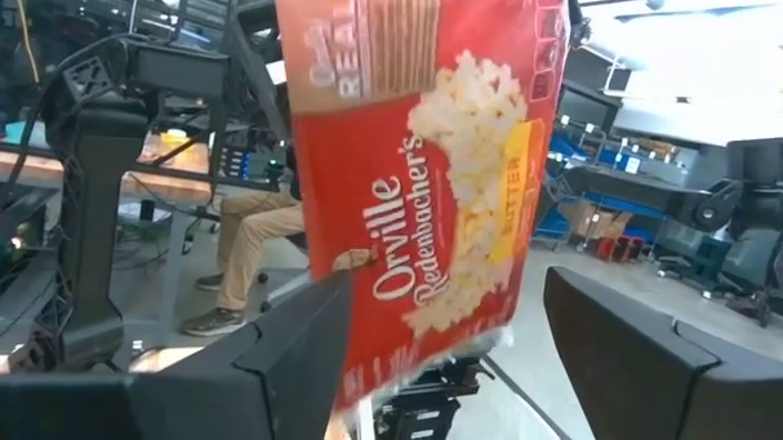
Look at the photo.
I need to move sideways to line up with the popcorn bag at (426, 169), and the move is 0.7 cm left.
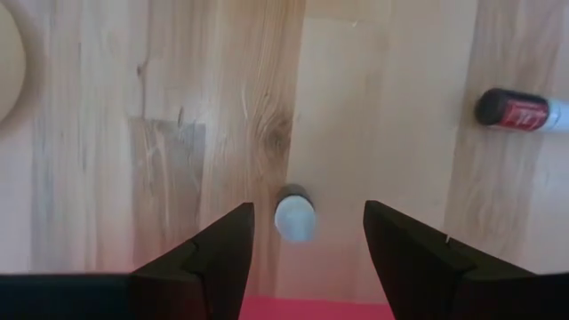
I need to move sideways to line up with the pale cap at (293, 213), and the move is 0.7 cm left.
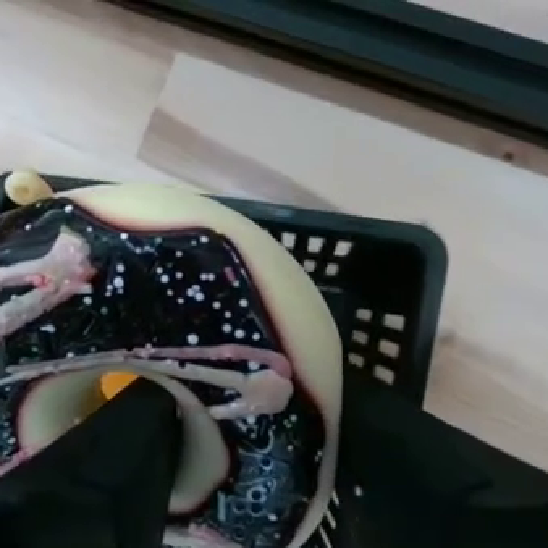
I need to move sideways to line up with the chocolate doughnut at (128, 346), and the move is 2.2 cm left.
